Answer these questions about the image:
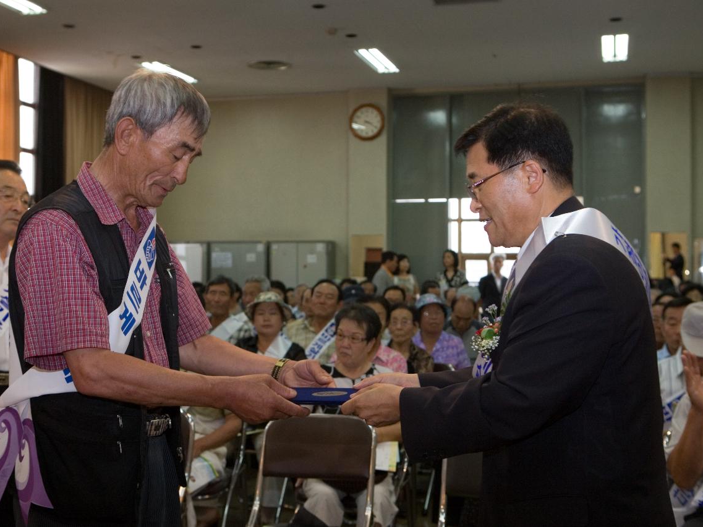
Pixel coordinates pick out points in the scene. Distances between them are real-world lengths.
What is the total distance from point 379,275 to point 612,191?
17.0ft

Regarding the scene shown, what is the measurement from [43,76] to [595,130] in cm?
980

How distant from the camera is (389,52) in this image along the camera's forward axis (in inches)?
457

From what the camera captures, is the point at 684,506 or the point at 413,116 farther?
the point at 413,116

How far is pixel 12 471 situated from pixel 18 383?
13.8 inches

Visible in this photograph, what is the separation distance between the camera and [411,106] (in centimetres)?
1451

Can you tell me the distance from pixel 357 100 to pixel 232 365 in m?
12.4

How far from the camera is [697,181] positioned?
13.5 meters

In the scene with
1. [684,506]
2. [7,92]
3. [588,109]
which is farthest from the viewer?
[588,109]

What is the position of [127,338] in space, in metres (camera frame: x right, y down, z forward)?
(-0.53, 0.18, 1.78)

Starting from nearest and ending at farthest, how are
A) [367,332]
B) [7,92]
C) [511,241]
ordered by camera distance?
1. [511,241]
2. [367,332]
3. [7,92]

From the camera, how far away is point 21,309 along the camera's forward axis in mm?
1780

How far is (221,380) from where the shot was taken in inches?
74.3

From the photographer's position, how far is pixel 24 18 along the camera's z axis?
384 inches

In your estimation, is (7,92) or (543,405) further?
(7,92)

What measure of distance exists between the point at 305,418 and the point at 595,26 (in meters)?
8.61

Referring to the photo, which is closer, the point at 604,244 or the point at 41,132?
the point at 604,244

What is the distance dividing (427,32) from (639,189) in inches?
220

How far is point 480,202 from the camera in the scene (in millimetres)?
2018

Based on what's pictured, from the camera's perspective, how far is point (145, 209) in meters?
1.99

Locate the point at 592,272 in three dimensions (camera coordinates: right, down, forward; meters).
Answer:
(0.52, 0.02, 1.66)

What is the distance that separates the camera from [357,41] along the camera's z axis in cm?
1100

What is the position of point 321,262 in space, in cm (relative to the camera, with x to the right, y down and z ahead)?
(-57, -1, 1405)
